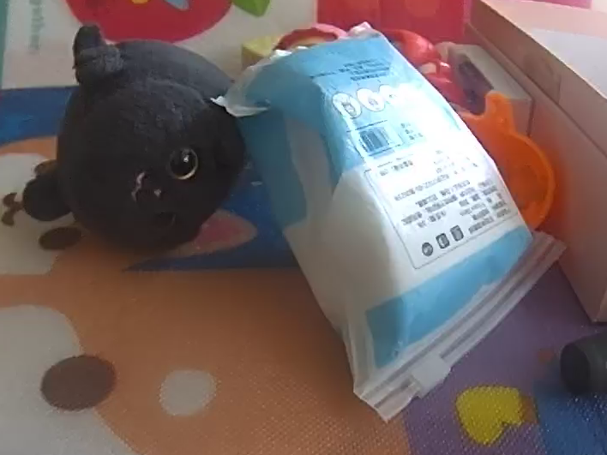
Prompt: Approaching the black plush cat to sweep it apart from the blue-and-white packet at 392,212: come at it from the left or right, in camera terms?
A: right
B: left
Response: A

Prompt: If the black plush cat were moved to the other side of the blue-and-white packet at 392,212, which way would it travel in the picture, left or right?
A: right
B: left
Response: A

